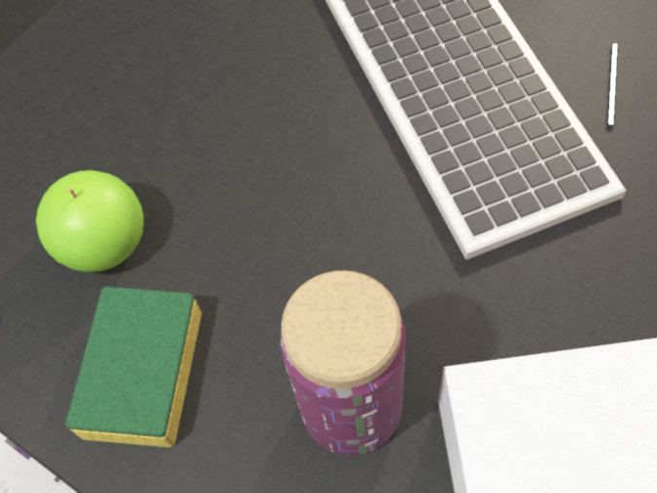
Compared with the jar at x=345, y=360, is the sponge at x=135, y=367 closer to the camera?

no

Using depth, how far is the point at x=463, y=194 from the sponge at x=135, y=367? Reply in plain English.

Between the point at x=463, y=194 and the sponge at x=135, y=367, the distance is 25.9 cm.

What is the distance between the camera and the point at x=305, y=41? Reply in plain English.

The point at x=305, y=41 is at a depth of 69.8 cm.

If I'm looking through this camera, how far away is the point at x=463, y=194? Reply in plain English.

From where the picture was taken, the point at x=463, y=194 is about 59.8 cm away.

